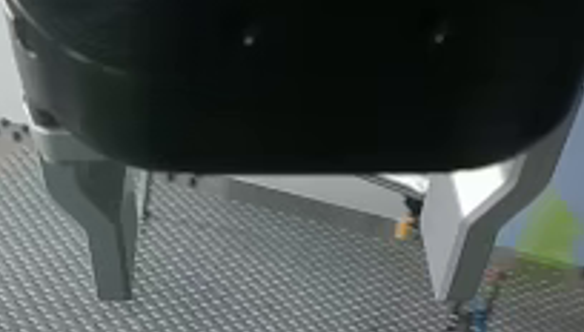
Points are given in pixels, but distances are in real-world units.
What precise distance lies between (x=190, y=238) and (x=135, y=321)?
0.182 metres

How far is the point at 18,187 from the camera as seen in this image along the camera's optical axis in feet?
3.278

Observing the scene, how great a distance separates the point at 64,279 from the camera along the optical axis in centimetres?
84.8

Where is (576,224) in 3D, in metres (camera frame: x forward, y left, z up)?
(1.128, -0.356, -0.076)

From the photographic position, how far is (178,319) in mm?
829

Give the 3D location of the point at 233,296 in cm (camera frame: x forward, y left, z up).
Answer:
(88.8, 6.0, -13.4)

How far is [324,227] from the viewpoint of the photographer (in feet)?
3.508

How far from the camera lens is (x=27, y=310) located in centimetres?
78.9

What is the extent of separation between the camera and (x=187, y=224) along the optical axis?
100.2cm

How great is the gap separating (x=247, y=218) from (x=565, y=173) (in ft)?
1.924

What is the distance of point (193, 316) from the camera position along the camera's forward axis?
83.7cm

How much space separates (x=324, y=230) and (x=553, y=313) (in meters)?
0.276

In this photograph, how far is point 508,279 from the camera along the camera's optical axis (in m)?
1.039

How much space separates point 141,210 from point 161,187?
0.082 metres

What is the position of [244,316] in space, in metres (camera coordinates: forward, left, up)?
(0.856, 0.046, -0.149)

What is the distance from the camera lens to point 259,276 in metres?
0.934
